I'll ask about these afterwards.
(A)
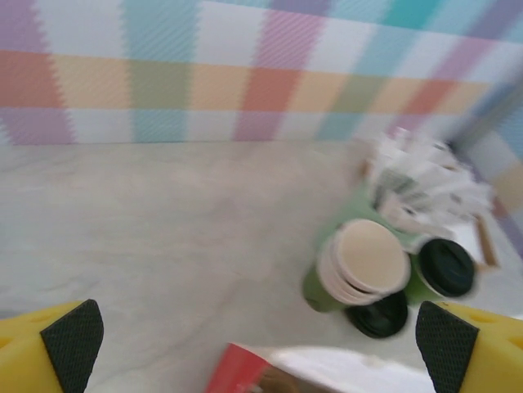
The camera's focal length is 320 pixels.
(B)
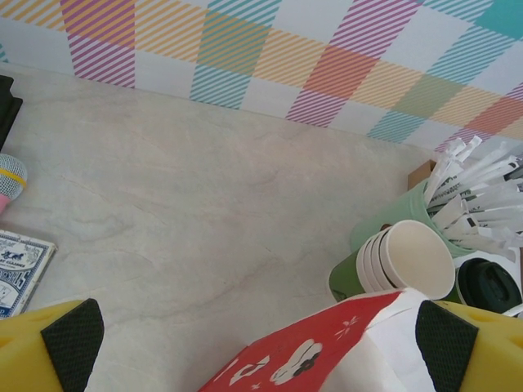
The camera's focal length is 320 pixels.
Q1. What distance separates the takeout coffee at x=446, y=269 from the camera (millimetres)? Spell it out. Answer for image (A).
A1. four hundred twenty-eight millimetres

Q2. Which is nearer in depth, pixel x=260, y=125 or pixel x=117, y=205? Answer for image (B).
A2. pixel x=117, y=205

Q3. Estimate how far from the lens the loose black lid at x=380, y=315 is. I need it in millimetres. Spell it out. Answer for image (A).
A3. four hundred seventy-seven millimetres

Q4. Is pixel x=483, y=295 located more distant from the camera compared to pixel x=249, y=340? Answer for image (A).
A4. yes

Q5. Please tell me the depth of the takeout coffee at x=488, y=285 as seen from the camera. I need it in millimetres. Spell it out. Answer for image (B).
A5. four hundred four millimetres

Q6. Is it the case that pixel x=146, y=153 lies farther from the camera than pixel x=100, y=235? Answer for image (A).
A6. yes

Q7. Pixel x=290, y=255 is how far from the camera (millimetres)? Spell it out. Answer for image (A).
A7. five hundred seventeen millimetres

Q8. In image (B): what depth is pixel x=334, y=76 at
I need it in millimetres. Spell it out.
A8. five hundred eleven millimetres

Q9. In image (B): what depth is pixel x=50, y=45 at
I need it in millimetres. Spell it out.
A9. four hundred forty-six millimetres

